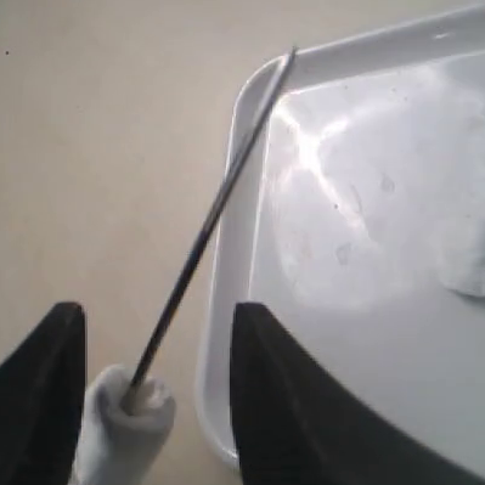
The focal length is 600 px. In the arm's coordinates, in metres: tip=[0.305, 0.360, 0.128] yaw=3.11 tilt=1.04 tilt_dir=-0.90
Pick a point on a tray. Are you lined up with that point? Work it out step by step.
Tray: pixel (405, 127)
Going straight down, the gripper lands at: (454, 381)
Offset right in the image ≈ -0.006 m
Offset up in the image ≈ 0.102 m
Image right, in the arm's axes = (cos(yaw), sin(yaw)) = (cos(3.11), sin(3.11)) = (-1.000, 0.032)
Image up, in the arm's axes = (-sin(yaw), cos(yaw)) = (-0.032, -1.000)
Move = offset right × image right + offset up × image up = -0.006 × (-1.000, 0.032) + 0.102 × (-0.032, -1.000) = (0.003, -0.102) m
Goal = tip + move = (0.305, 0.360) + (0.003, -0.102) = (0.308, 0.258) m
Distance to move = √(0.003² + (-0.102)²) = 0.102 m
Lined up (within 0.02 m)? 0.102 ≥ 0.02, so no
